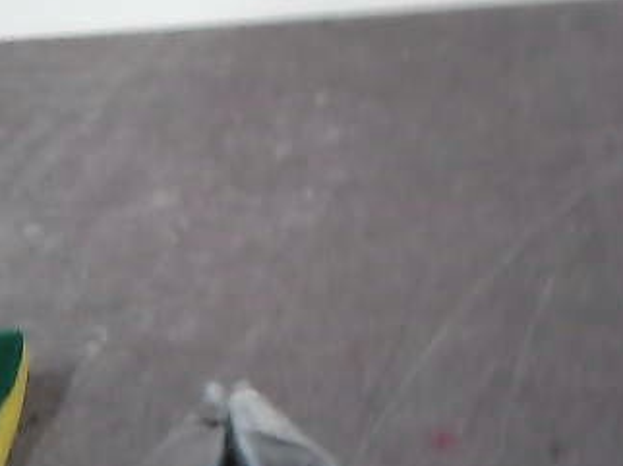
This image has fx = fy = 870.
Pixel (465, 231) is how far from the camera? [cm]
44.0 cm
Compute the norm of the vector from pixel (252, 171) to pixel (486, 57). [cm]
22.4 cm
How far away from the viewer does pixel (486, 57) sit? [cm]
64.7 cm
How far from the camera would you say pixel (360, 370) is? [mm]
355 mm
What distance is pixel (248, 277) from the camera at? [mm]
420 mm
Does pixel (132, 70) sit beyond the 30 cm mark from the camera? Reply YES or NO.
YES
